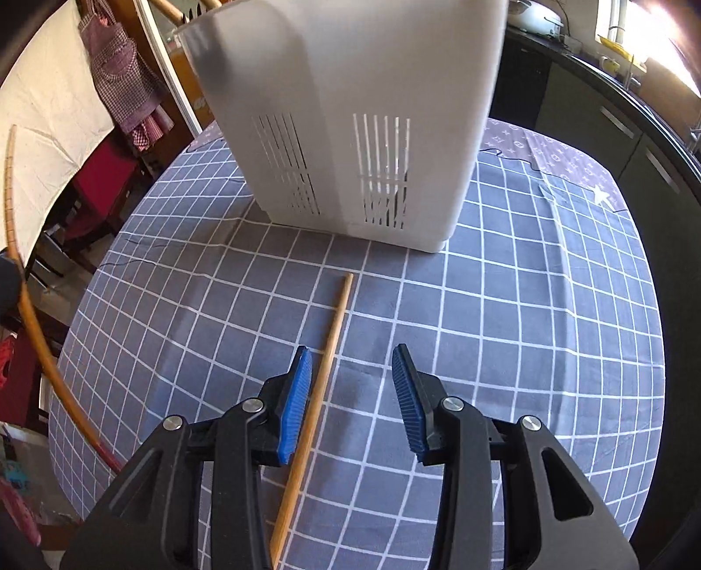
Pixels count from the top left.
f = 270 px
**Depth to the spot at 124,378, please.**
approx. 6.1 in

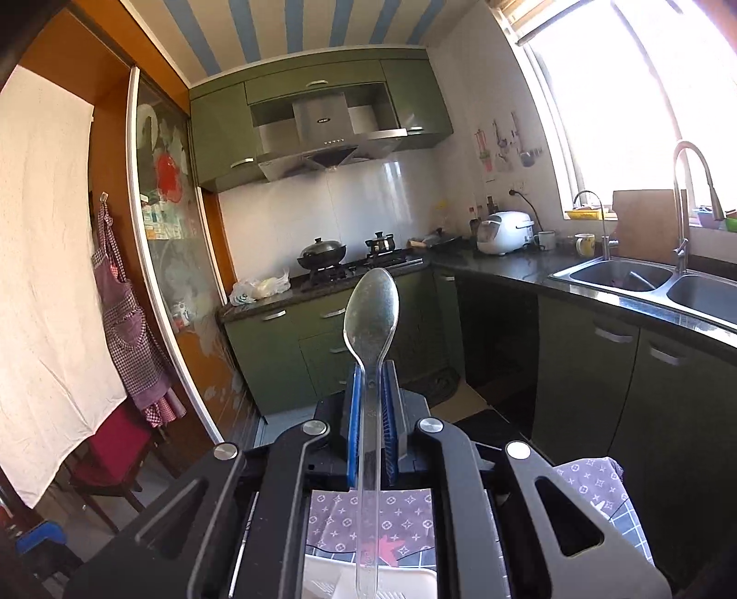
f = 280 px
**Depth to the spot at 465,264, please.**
approx. 51.9 in

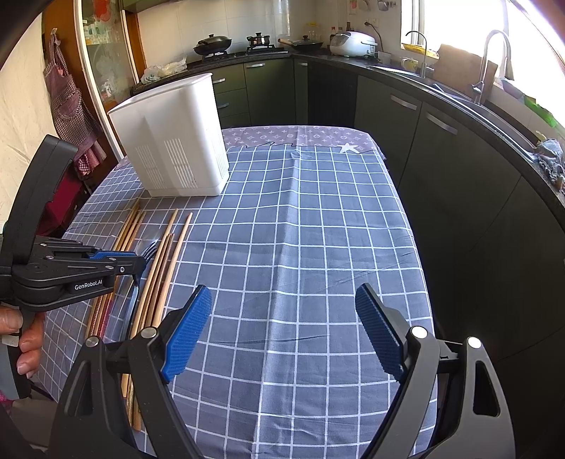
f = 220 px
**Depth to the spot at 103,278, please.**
approx. 4.8 in

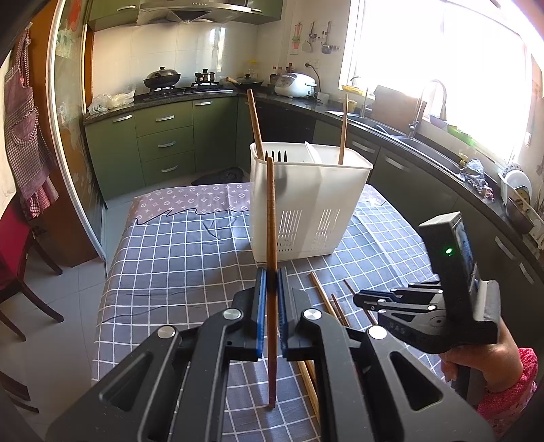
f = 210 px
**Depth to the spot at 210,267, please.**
approx. 11.3 in

